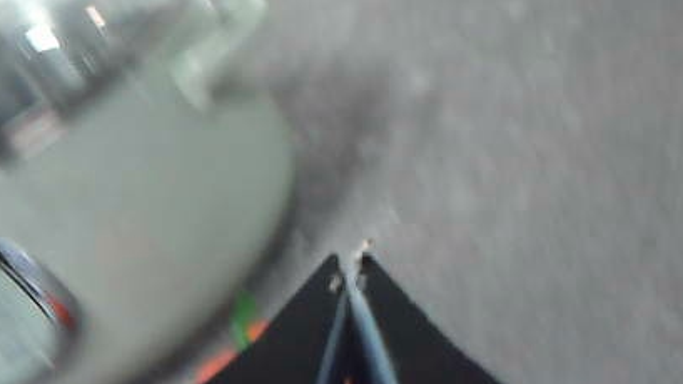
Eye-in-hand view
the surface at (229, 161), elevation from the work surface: 71 mm
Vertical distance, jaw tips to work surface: 148 mm
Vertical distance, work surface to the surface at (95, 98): 136 mm
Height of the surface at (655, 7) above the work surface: 0 mm
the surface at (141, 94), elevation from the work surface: 125 mm
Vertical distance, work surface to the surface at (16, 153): 136 mm
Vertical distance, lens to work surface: 232 mm
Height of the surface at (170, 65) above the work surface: 125 mm
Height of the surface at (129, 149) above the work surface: 110 mm
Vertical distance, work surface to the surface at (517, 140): 0 mm
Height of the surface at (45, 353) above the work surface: 60 mm
